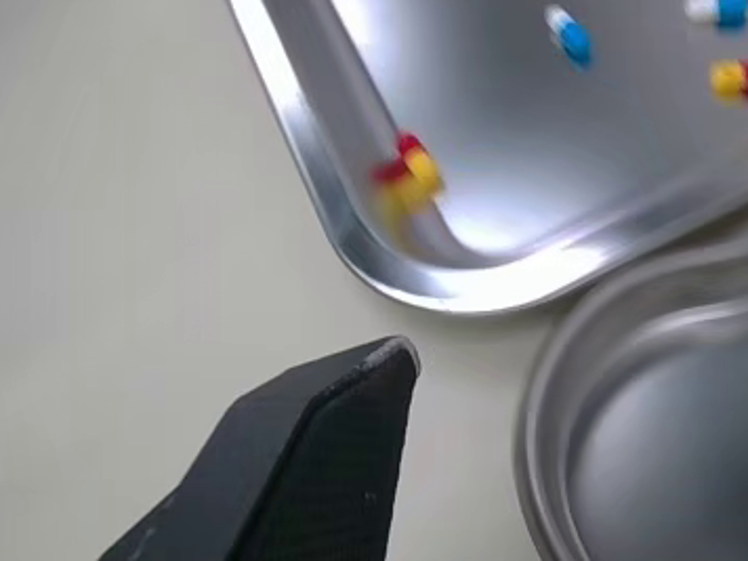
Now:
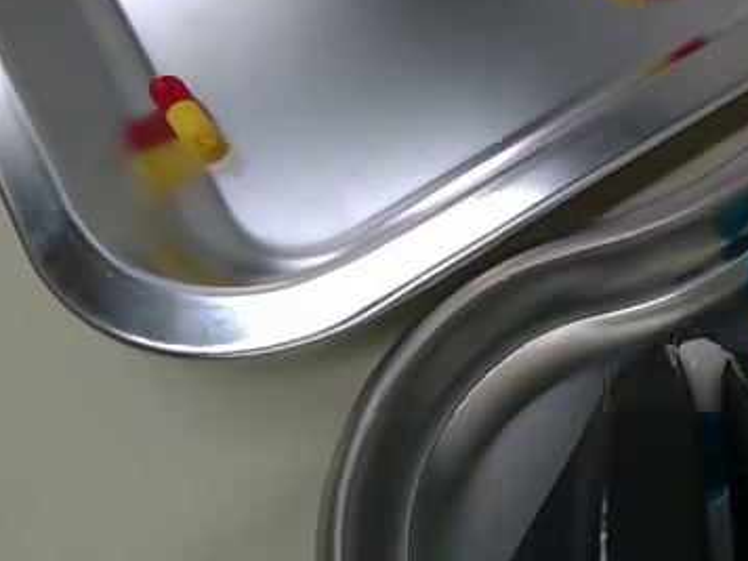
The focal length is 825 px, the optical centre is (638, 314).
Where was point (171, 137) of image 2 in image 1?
[408, 175]
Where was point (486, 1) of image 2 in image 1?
[628, 97]
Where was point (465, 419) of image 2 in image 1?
[606, 374]
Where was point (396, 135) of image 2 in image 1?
[560, 184]
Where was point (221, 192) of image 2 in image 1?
[441, 212]
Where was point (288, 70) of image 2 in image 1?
[486, 135]
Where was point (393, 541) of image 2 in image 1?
[556, 441]
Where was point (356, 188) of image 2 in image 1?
[531, 217]
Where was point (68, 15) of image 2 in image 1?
[341, 89]
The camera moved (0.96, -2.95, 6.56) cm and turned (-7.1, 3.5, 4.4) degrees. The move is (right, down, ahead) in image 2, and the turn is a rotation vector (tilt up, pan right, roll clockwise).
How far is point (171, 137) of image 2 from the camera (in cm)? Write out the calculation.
Match in image 1: (408, 175)
Lens distortion: small
Without the rotation = (408, 175) rotated by (7.1, -3.5, -4.4) degrees = (331, 84)
Disparity in x = 331 - 171 = 160 px
Pixels from centre = 331 - 638 = -307 px
Depth = (focal length · move right - pixels from centre · move ahead) / disparity = (825 · 0.96 - (-307) · 6.56) / 160 = (792 - (-2013.92)) / 160 = 2805.92 / 160 = 17.5 cm
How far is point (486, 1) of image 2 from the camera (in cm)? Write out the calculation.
Match in image 1: (628, 97)
Lens distortion: small
Without the rotation = (628, 97) rotated by (7.1, -3.5, -4.4) degrees = (555, -14)
Disparity in x = 555 - 486 = 69 px
Pixels from centre = 555 - 638 = -83 px
Depth = (focal length · move right - pixels from centre · move ahead) / disparity = (825 · 0.96 - (-83) · 6.56) / 69 = (792 - (-544.48)) / 69 = 1336.48 / 69 = 19.4 cm
